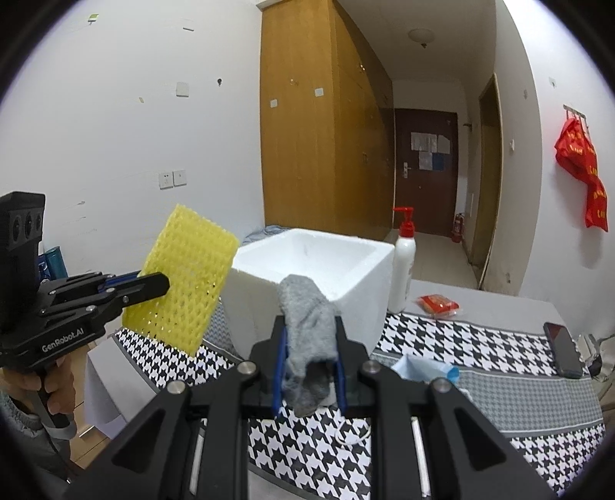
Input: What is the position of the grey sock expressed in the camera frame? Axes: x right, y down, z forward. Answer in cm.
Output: [0.0, 2.4, 11.1]
